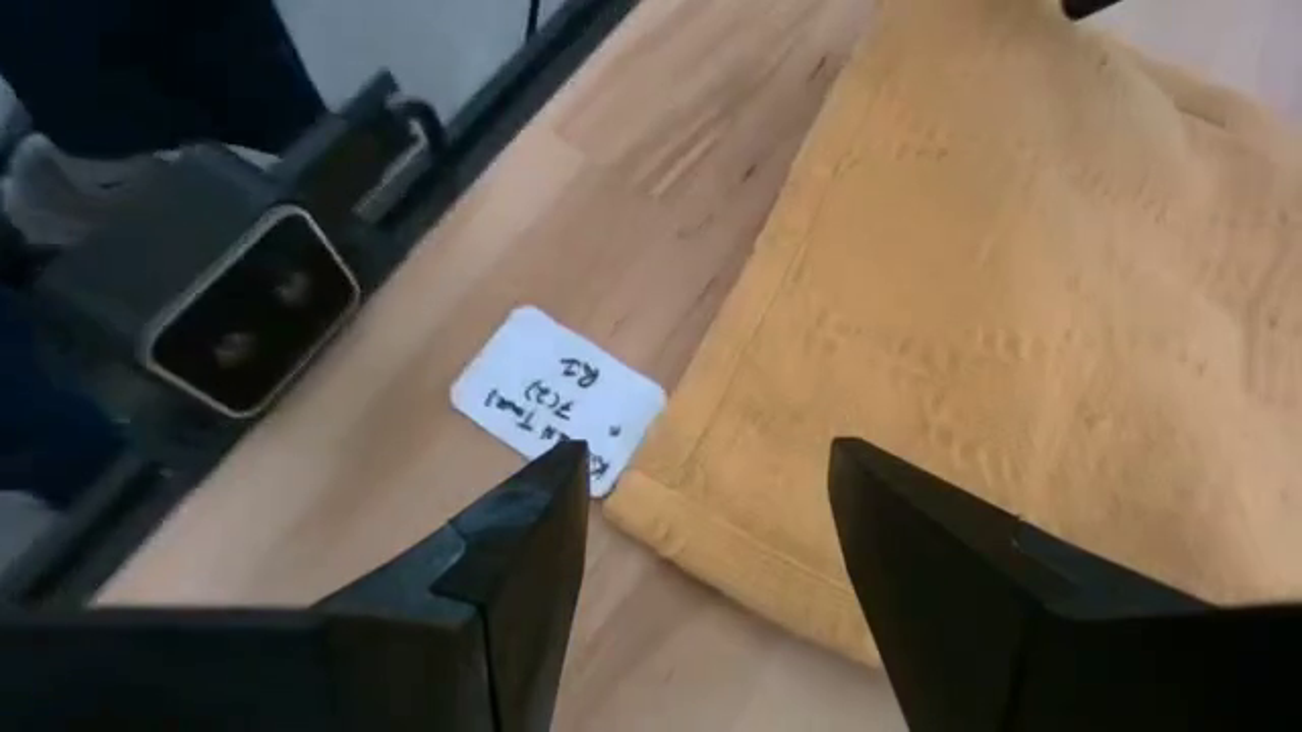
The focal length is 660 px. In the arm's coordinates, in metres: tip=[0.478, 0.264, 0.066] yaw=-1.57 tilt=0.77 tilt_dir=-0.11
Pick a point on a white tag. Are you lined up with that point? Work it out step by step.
White tag: at (544, 389)
Going straight down, the gripper lands at: (666, 541)
Offset right in the image: about -0.034 m
Offset up in the image: about 0.040 m
Image right, in the arm's axes = (cos(yaw), sin(yaw)) = (cos(-1.57), sin(-1.57)) = (0.001, -1.000)
Image up, in the arm's axes = (-sin(yaw), cos(yaw)) = (1.000, 0.001)
Move = offset right * image right + offset up * image up = -0.034 * (0.001, -1.000) + 0.040 * (1.000, 0.001) = (0.040, 0.034) m
Goal = tip + move = (0.478, 0.264) + (0.040, 0.034) = (0.518, 0.298) m
Length of the move = sqrt(0.040^2 + 0.034^2) = 0.052 m
Lined up (within 0.02 m)? 0.052 >= 0.02, so no
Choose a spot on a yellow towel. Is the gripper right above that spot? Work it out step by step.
Yellow towel: at (1014, 306)
Going straight down, the gripper lands at: (666, 541)
Offset right in the image: about 0.101 m
Offset up in the image: about 0.067 m
Image right, in the arm's axes = (cos(yaw), sin(yaw)) = (cos(-1.57), sin(-1.57)) = (0.001, -1.000)
Image up, in the arm's axes = (-sin(yaw), cos(yaw)) = (1.000, 0.001)
Move = offset right * image right + offset up * image up = 0.101 * (0.001, -1.000) + 0.067 * (1.000, 0.001) = (0.067, -0.101) m
Goal = tip + move = (0.478, 0.264) + (0.067, -0.101) = (0.545, 0.163) m
Length of the move = sqrt(0.067^2 + (-0.101)^2) = 0.121 m
Lined up (within 0.02 m)? 0.121 >= 0.02, so no
